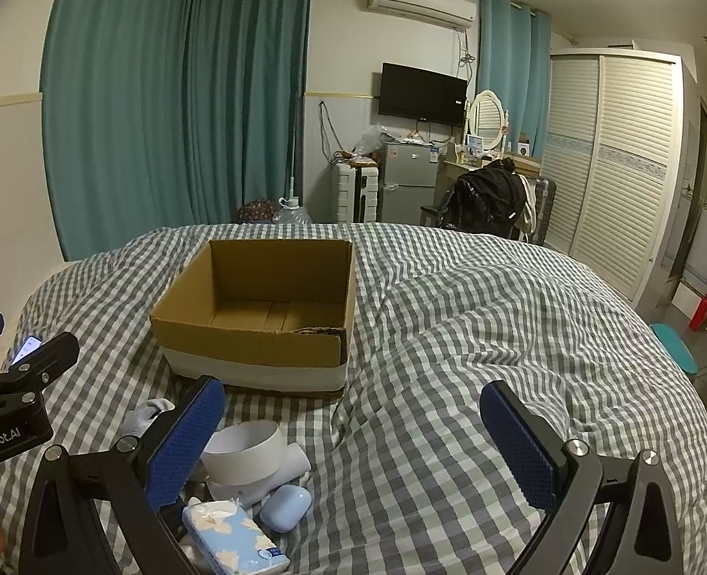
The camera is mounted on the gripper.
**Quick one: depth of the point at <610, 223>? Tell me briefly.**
Looking through the camera, the point at <610, 223> is about 176.5 centimeters away.

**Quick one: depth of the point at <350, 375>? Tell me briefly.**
In this image, the depth of the point at <350, 375> is roughly 37.5 centimeters.

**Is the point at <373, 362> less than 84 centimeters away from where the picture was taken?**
yes

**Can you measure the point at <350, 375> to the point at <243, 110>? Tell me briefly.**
The estimated distance from the point at <243, 110> to the point at <350, 375> is 234.0 centimeters.

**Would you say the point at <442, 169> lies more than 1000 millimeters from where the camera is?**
yes

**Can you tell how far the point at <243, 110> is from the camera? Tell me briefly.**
The point at <243, 110> has a depth from the camera of 198.1 centimeters.

